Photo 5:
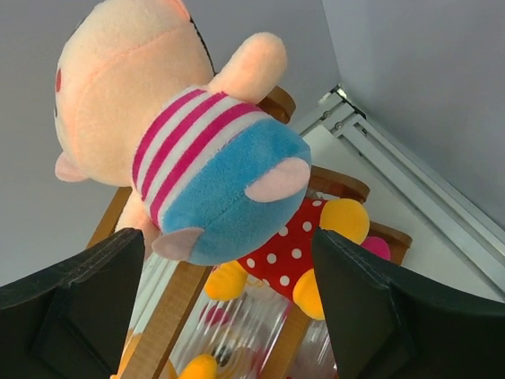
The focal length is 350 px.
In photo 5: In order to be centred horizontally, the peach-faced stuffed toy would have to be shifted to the right.
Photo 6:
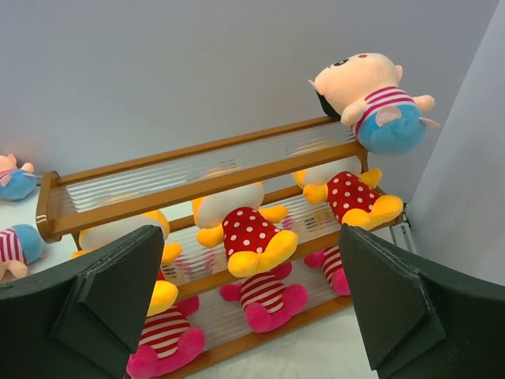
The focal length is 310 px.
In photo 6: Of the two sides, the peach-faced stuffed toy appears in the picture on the right.
